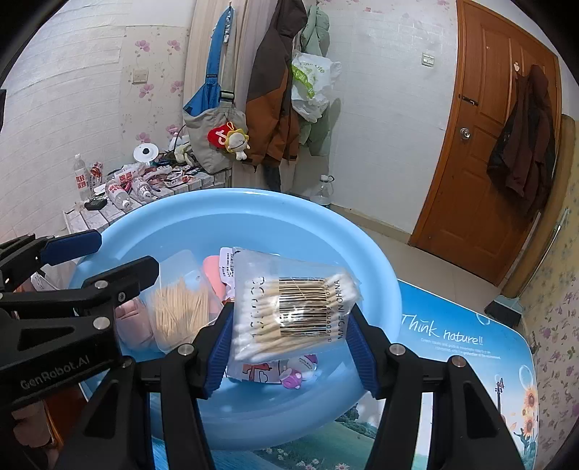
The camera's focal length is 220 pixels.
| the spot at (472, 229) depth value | 1144 millimetres |
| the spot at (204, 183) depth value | 913 millimetres |
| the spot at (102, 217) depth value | 576 millimetres |
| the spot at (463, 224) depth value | 1172 millimetres |
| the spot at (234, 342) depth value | 97 millimetres |
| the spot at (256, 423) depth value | 65 millimetres |
